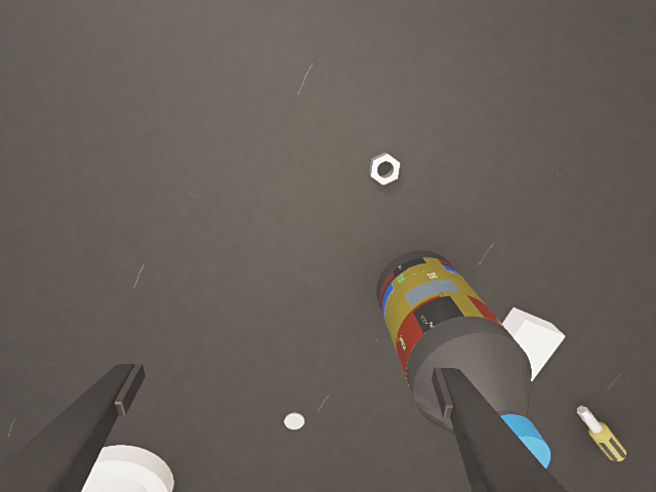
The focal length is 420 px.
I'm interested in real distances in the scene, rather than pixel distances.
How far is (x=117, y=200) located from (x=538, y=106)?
1.032 feet

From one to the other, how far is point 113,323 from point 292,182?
0.620ft

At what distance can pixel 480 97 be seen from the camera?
298 mm

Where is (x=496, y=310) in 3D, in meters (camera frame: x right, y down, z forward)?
(0.146, 0.055, 0.362)

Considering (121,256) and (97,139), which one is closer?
(97,139)

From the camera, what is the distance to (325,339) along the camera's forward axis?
1.186 feet

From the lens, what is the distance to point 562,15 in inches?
11.10

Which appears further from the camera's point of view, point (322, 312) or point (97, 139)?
point (322, 312)

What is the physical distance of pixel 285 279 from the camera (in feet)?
1.111

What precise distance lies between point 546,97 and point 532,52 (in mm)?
34

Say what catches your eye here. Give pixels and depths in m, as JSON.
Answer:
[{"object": "coin", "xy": [294, 420], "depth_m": 0.389}, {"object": "nut", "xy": [391, 174], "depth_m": 0.305}, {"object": "bottle", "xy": [457, 338], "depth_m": 0.225}, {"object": "screwdriver", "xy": [603, 436], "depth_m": 0.399}]

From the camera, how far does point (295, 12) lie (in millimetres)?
271

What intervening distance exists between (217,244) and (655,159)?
1.130ft

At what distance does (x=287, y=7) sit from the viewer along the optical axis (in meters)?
0.270

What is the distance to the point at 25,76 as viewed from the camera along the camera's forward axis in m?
0.274

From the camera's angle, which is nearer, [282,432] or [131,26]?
[131,26]

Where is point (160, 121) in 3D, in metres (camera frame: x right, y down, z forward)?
(-0.116, -0.086, 0.289)

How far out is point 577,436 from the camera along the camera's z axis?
16.59 inches
